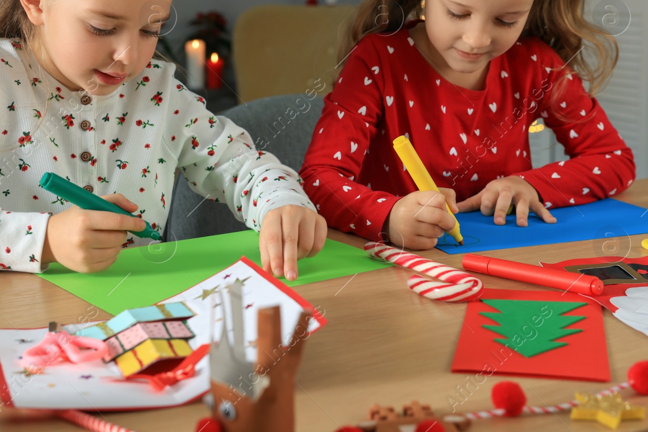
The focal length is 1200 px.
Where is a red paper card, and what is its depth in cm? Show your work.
Location: (543, 321)
Endpoints: (460, 334), (604, 339)
Size in pixels = sqrt((604 - 460)^2 + (339 - 334)^2) = 144 px
True size ≈ 12.0 cm
Depth = focal length * true size / size in pixels = 1200 * 12.0 / 144 = 100.0 cm
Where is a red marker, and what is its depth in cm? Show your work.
Location: (534, 274)
Endpoints: (463, 261), (605, 286)
Size in pixels = sqrt((605 - 463)^2 + (286 - 261)^2) = 144 px
True size ≈ 13.6 cm
Depth = focal length * true size / size in pixels = 1200 * 13.6 / 144 = 113.3 cm
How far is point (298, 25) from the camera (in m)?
3.65
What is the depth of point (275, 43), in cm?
362.3
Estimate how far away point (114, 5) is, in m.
1.30
